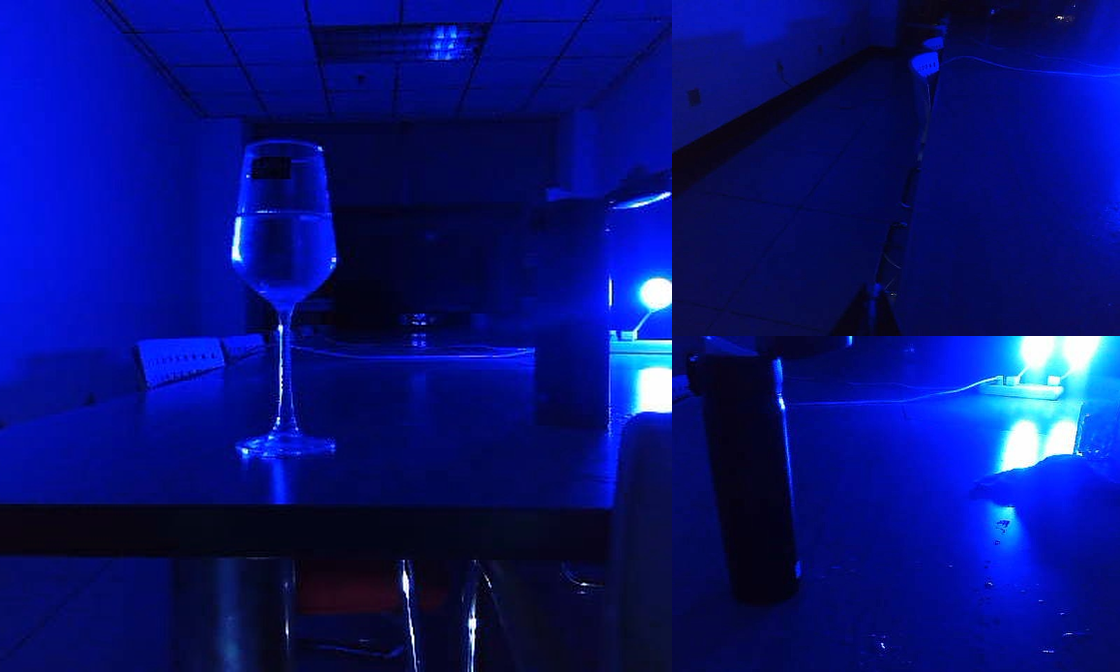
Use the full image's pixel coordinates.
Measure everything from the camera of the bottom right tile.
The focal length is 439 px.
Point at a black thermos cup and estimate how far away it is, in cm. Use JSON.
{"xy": [750, 481], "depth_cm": 35.0}
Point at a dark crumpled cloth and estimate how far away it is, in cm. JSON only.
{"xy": [1051, 476], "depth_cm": 70.4}
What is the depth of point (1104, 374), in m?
1.543
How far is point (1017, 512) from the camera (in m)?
0.615
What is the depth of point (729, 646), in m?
0.353
